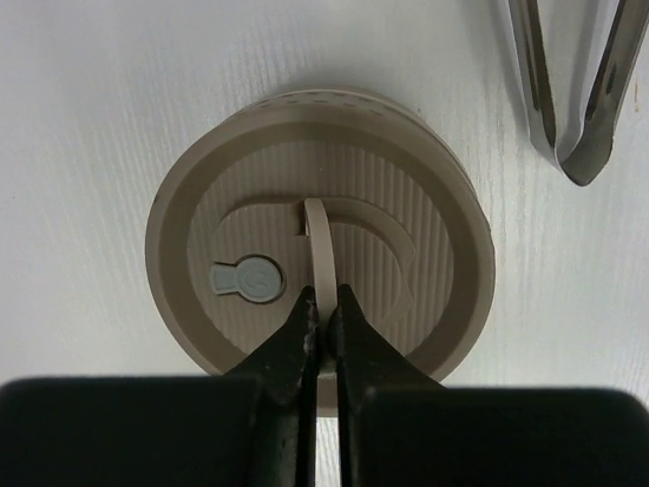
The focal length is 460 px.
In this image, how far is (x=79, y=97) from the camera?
0.198 meters

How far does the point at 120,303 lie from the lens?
0.240 m

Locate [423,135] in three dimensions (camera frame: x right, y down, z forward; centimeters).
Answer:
(3.0, -3.3, 13.8)

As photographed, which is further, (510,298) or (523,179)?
(510,298)

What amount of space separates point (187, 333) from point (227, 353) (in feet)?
0.052

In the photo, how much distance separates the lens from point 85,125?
20.3 centimetres

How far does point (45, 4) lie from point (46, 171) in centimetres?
7.1

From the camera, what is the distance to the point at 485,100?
7.22 inches

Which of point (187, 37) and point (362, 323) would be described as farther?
point (187, 37)

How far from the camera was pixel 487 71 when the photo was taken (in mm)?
179

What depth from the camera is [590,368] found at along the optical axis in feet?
0.760

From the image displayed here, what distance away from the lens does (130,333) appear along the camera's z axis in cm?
24.8

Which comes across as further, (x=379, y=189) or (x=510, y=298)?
(x=510, y=298)

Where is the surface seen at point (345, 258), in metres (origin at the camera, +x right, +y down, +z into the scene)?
(0.007, 0.005, 0.150)

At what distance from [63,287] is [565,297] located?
250mm

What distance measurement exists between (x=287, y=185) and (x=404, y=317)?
0.060 metres

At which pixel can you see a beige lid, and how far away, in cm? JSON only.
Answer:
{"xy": [419, 224], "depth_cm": 14.7}

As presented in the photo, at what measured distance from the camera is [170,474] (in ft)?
0.101
